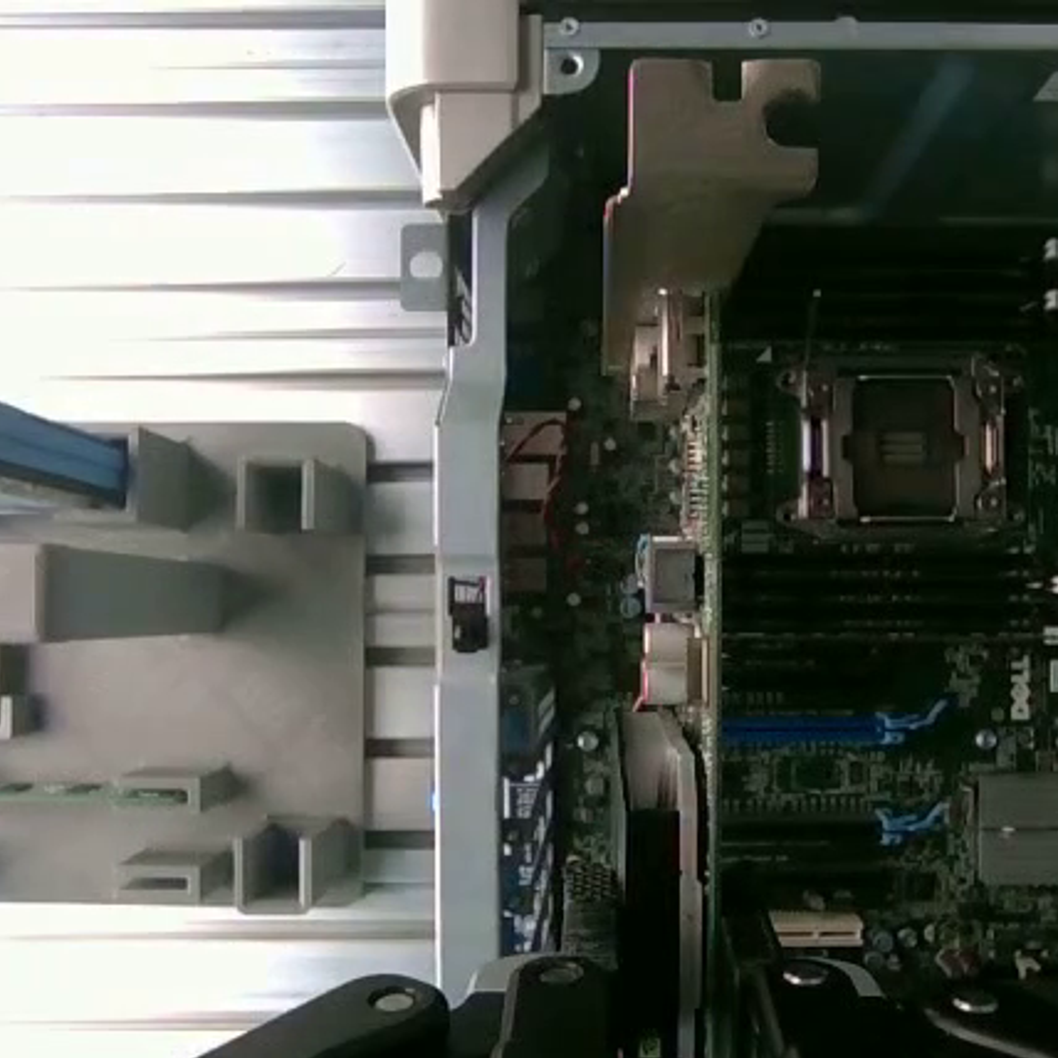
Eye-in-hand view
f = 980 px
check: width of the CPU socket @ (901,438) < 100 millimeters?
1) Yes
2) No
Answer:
1
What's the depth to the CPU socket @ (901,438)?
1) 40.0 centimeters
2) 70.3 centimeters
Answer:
1
